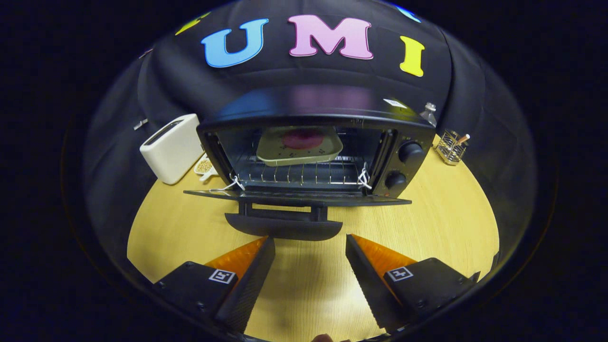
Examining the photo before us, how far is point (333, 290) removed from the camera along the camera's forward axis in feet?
0.537

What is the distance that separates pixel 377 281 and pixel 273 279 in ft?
0.601

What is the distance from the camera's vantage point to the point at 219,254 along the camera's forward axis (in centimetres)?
21.0

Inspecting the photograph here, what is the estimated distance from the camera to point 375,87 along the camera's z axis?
56.6 centimetres

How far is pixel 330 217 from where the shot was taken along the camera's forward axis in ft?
0.874

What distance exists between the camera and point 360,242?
12.3cm

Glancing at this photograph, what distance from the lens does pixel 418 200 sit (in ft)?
0.898

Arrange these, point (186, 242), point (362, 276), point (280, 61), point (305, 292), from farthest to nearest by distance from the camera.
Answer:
point (280, 61) > point (186, 242) > point (305, 292) > point (362, 276)

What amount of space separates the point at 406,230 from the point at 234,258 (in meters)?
0.272

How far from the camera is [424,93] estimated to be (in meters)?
0.539

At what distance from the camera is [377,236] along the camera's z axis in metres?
0.228

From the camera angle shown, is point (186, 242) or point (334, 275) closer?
point (334, 275)

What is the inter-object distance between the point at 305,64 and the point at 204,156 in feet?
1.914

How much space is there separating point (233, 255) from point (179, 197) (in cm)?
36.7

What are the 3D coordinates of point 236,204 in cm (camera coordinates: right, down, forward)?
(-15.0, 6.4, 29.8)

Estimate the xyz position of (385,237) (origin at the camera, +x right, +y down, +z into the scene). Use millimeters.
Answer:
(132, 118, 224)

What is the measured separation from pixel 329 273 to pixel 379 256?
0.136m

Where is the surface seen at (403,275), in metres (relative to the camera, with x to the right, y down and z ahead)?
(0.053, 0.063, 0.057)

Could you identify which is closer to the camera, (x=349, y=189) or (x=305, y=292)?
(x=305, y=292)

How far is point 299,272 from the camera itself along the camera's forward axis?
19.1 cm

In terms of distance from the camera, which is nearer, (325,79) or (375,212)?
(375,212)

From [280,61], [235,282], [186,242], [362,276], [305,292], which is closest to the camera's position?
[235,282]

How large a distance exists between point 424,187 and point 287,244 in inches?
13.22
